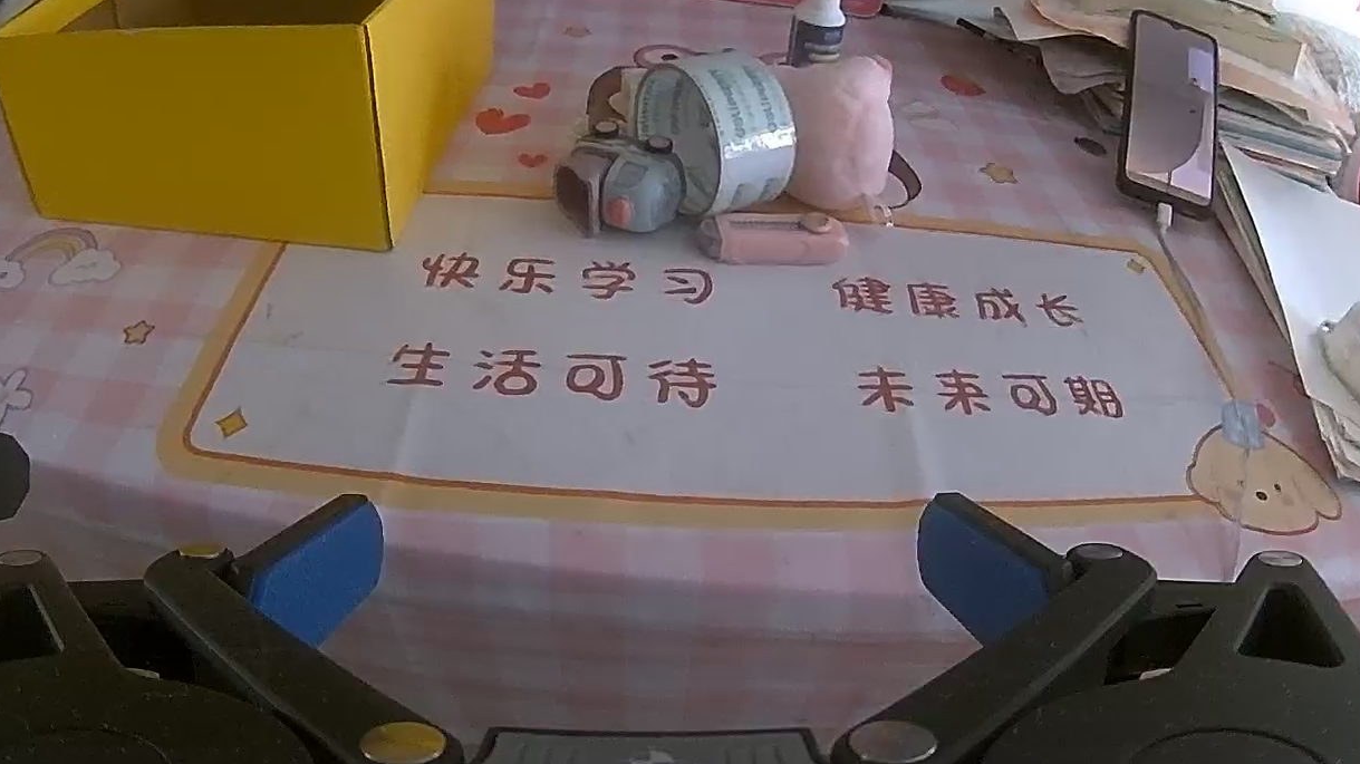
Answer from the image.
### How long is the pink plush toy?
3.1 inches.

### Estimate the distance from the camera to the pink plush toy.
About 16.0 inches.

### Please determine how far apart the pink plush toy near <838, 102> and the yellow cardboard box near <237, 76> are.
Close to 11.4 inches.

